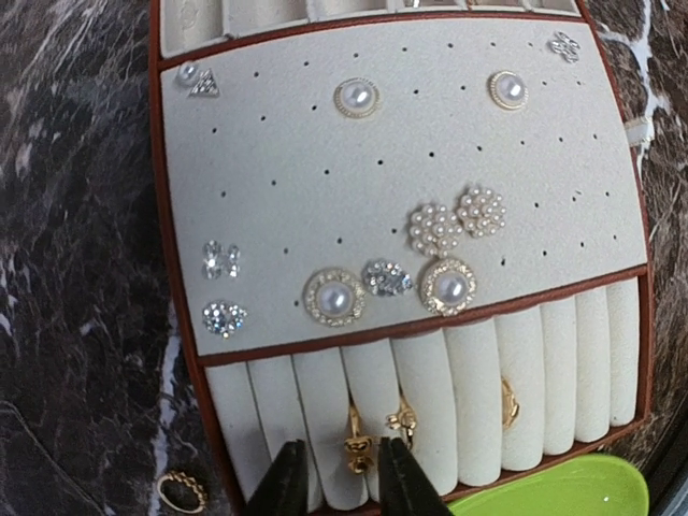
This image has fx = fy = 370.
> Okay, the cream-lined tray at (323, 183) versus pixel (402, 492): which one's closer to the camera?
Pixel (402, 492)
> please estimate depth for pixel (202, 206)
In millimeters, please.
96 mm
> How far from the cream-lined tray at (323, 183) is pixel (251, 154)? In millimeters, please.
21 mm
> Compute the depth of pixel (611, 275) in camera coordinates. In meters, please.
0.095 m
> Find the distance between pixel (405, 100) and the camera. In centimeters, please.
9.4 cm
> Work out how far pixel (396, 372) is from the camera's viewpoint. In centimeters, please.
9.8 cm
